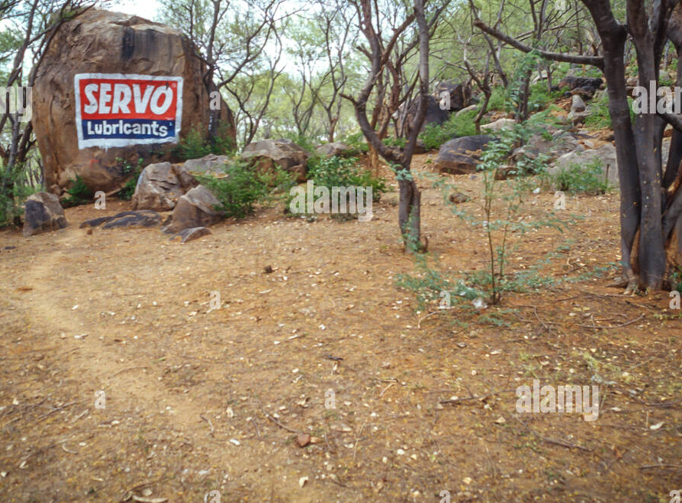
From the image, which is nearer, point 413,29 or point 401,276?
point 401,276

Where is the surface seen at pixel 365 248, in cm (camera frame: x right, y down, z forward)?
(30, -5, 666)

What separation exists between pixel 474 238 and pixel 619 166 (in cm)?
228

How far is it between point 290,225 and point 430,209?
2327mm

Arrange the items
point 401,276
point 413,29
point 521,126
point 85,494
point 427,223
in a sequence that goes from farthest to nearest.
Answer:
point 413,29
point 427,223
point 401,276
point 521,126
point 85,494

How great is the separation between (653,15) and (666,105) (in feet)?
2.71

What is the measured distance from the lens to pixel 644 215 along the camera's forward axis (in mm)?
4450

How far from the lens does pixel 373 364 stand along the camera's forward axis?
3839 millimetres

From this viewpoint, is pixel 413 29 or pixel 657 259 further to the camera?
pixel 413 29

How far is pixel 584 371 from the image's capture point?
3.57m

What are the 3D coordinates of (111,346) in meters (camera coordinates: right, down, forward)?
(-1.94, 0.80, 4.43)

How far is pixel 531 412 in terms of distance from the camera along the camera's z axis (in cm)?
324

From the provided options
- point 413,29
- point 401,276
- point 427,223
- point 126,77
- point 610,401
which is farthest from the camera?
point 413,29

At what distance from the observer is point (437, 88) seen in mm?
20203

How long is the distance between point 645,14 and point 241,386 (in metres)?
4.23

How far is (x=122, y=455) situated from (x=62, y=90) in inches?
513

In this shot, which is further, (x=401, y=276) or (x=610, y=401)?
(x=401, y=276)

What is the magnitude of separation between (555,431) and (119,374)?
3024mm

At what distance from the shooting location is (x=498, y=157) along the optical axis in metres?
4.18

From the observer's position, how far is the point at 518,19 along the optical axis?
21.4m

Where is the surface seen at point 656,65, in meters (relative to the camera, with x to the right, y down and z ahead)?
(2.64, -1.56, 4.43)

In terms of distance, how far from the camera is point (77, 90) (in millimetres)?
13088

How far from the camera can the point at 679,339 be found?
3.84 metres
